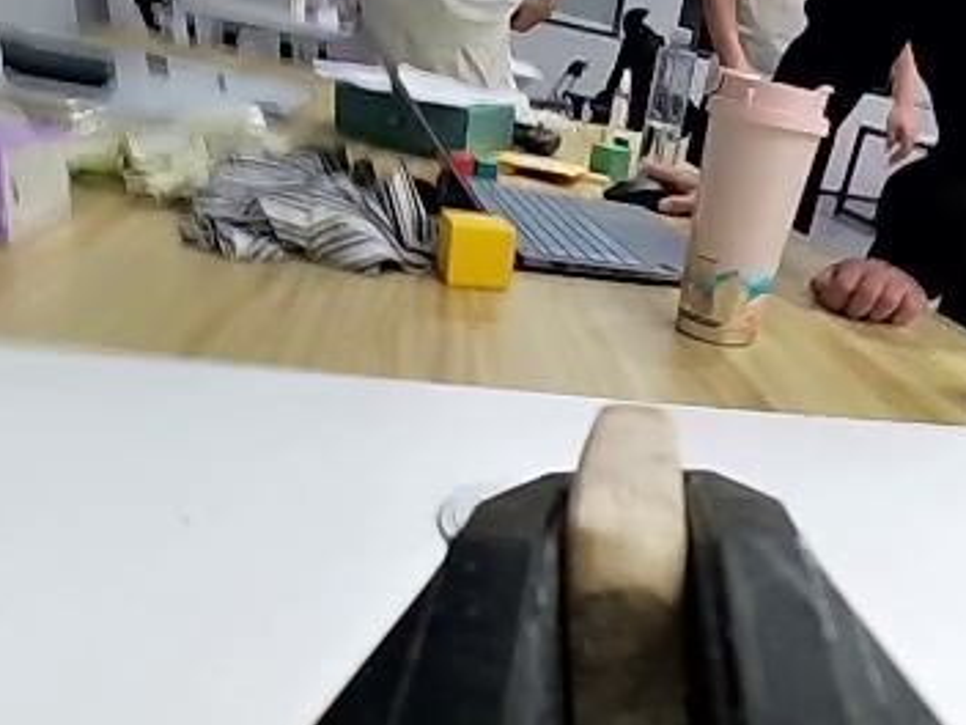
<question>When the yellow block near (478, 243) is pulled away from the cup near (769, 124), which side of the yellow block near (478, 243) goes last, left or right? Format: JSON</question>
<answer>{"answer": "right"}</answer>
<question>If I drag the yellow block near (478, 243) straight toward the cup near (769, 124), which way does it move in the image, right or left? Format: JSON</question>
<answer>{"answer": "right"}</answer>
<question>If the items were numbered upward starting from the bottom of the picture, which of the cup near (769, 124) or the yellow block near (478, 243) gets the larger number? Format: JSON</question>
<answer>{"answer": "the cup"}</answer>
